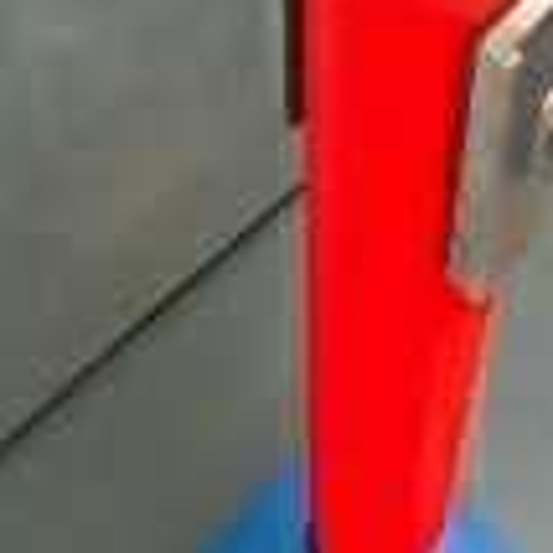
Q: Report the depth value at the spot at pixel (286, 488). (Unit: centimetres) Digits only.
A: 36.0
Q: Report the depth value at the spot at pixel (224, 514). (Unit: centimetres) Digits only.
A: 40.8
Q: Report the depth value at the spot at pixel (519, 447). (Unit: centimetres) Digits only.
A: 42.2
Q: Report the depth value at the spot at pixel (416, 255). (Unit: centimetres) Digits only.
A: 14.7
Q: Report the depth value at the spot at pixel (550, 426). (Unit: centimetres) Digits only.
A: 42.7
